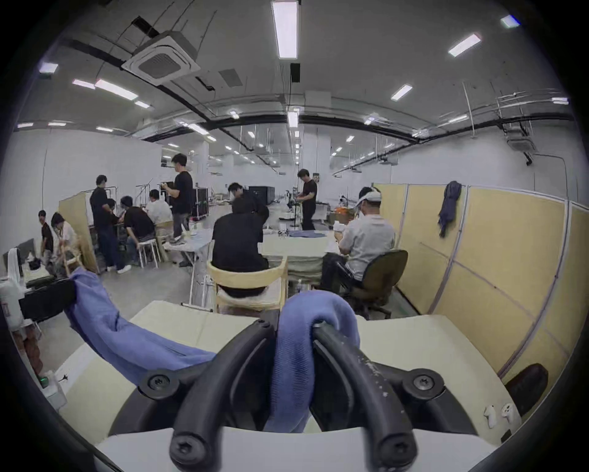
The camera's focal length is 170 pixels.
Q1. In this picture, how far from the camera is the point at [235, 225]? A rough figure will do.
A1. The camera sees the point at [235, 225] at a depth of 1.2 m.

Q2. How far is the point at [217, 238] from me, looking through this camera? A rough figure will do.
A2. The scene depth at the point at [217, 238] is 1.2 m.

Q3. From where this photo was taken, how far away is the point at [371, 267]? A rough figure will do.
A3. The image puts the point at [371, 267] at a depth of 1.2 m.

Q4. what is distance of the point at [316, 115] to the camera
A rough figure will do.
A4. The point at [316, 115] sits 5.1 m from the camera.

